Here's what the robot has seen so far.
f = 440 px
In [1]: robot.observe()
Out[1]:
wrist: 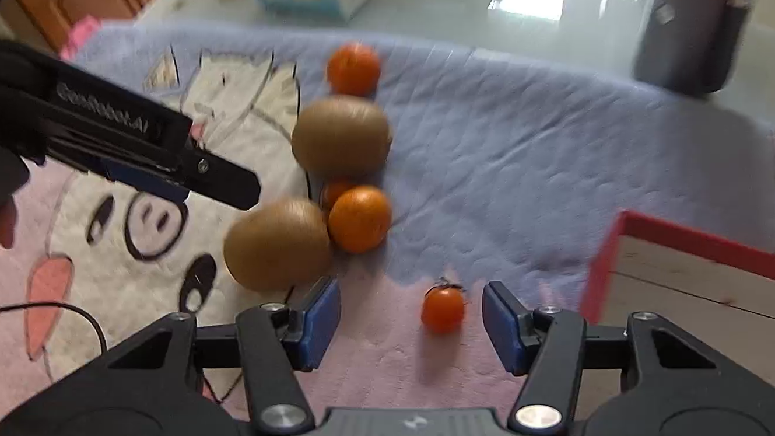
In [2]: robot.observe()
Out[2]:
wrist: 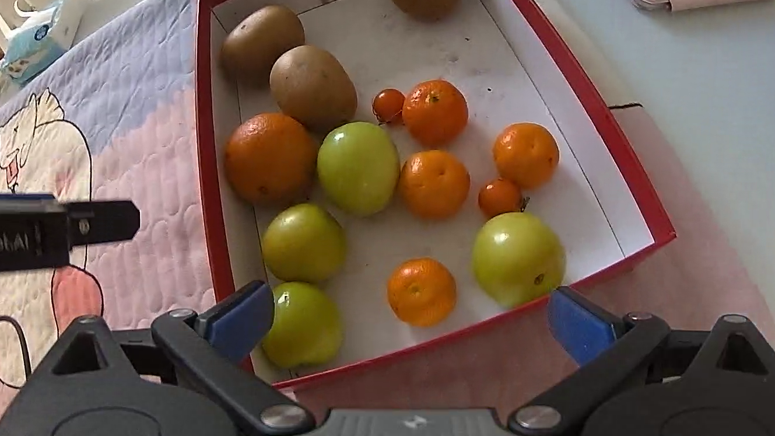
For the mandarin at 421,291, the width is 4 cm.
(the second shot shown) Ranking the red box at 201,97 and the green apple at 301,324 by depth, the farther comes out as the red box.
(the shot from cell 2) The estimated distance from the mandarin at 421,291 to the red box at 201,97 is 18 cm.
